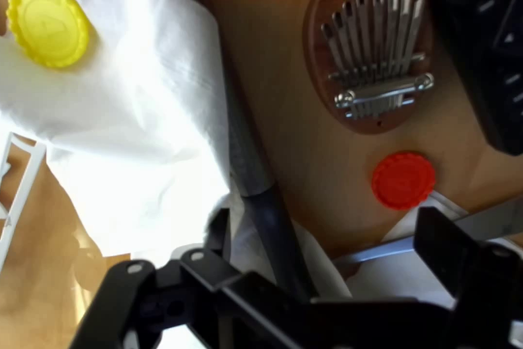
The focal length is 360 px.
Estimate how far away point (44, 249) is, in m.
0.203
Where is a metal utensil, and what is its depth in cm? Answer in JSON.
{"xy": [512, 215], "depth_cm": 19.4}
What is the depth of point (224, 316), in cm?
9.4
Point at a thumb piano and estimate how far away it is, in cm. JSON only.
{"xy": [372, 72], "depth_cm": 14.9}
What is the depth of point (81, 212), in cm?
17.5
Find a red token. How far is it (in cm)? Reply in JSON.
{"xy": [402, 181], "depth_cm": 18.5}
